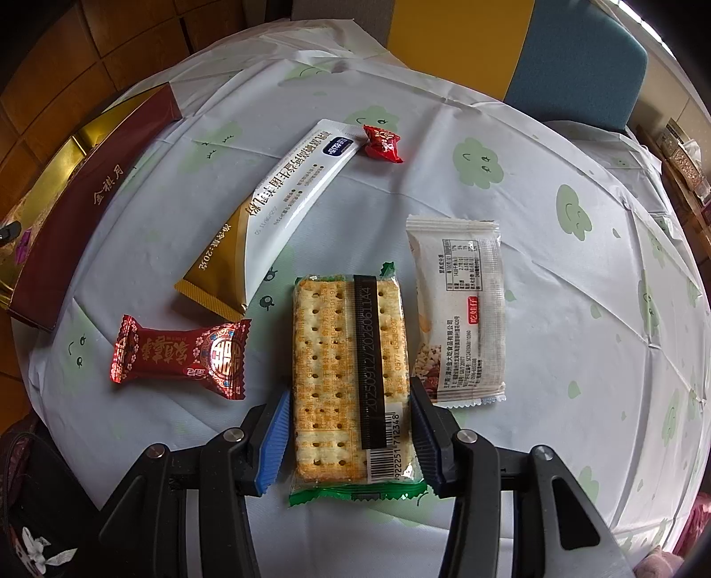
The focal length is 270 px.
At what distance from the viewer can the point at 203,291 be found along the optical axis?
0.124 metres

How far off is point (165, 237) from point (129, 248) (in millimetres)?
33

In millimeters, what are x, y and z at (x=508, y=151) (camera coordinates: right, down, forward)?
(142, -142, 183)

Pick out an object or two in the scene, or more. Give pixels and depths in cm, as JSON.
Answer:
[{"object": "small red candy", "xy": [382, 144], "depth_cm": 15.8}, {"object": "large red candy", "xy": [181, 356], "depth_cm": 10.4}, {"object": "white snack bar packet", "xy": [463, 312], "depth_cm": 11.7}, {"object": "green-edged cracker packet", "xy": [341, 365], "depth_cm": 10.5}]

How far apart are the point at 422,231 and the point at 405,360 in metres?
0.061

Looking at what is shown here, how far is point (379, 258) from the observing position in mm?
142

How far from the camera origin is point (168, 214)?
0.151 m

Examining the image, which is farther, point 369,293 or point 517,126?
point 517,126

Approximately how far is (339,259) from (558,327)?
0.139 meters

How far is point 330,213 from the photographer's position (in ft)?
0.497

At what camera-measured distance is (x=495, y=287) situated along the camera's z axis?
11.7cm

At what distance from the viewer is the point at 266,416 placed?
0.087 m

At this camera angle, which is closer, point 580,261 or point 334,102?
point 580,261

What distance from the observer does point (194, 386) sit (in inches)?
4.53

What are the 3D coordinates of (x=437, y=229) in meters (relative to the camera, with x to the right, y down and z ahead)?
(0.042, -0.039, 0.122)

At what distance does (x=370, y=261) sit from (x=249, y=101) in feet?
0.710

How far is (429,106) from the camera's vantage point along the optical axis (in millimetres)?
199

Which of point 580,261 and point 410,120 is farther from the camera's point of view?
point 410,120
